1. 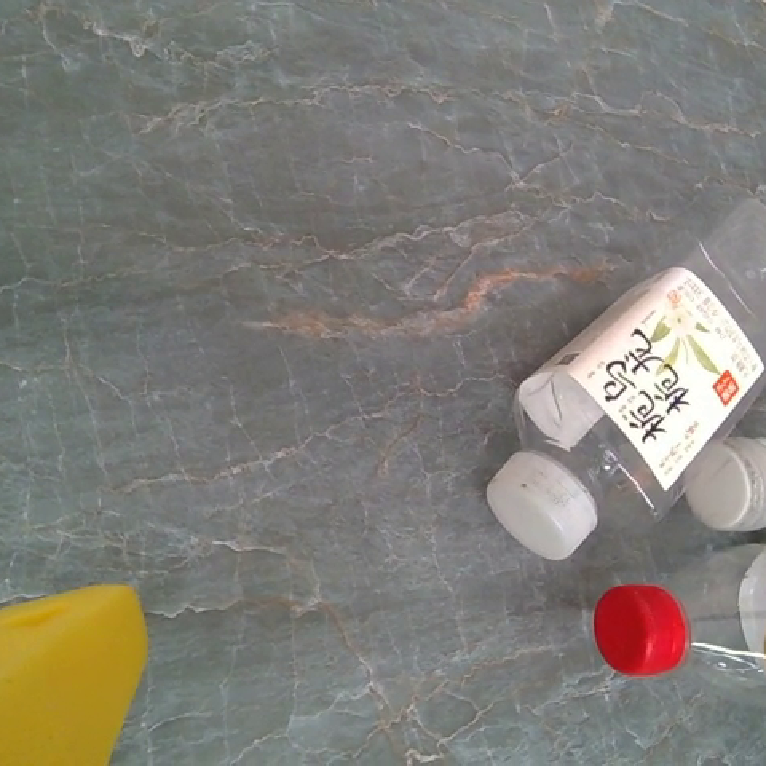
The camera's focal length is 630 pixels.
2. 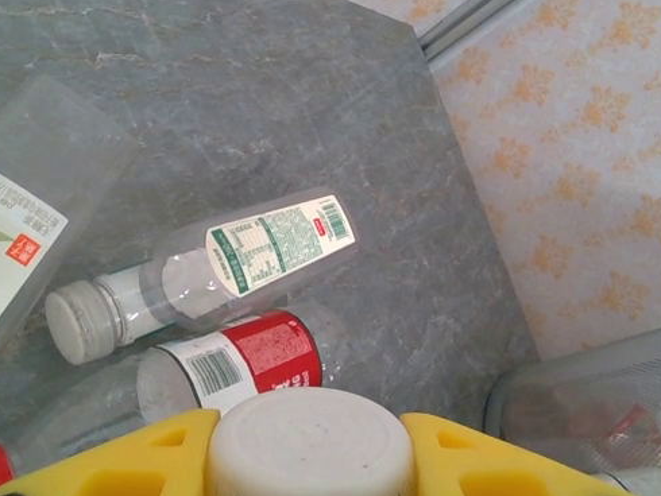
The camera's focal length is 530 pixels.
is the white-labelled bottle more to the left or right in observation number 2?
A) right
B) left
B)
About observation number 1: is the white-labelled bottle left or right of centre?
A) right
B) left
A)
